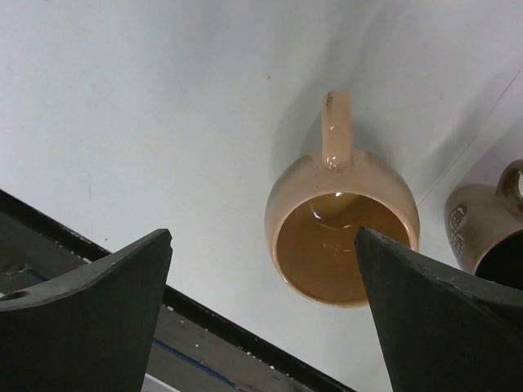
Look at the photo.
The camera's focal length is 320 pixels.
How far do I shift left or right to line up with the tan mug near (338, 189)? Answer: Right 4.1 cm.
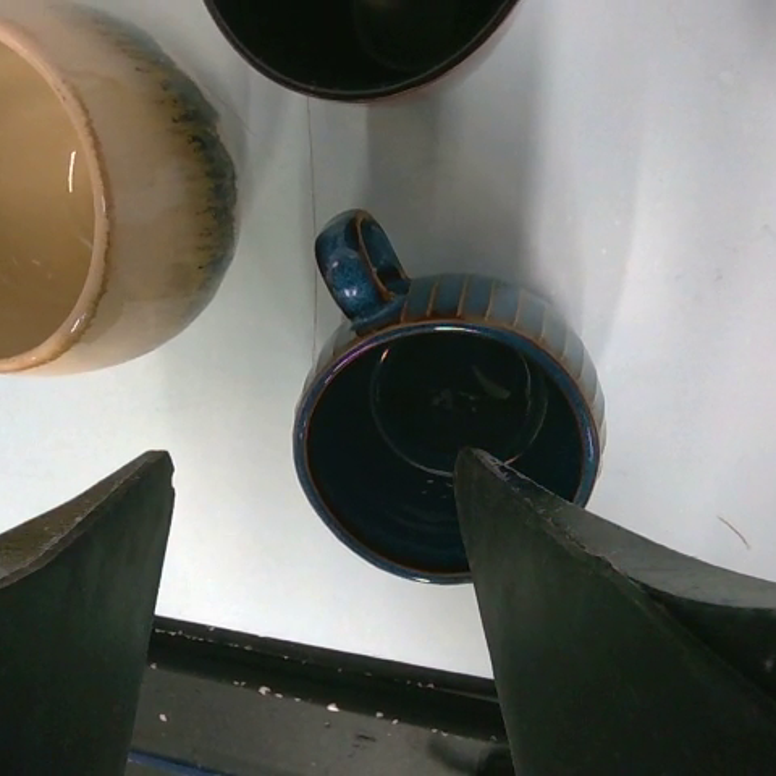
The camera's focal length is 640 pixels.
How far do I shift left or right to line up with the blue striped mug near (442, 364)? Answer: Right 4.2 cm.
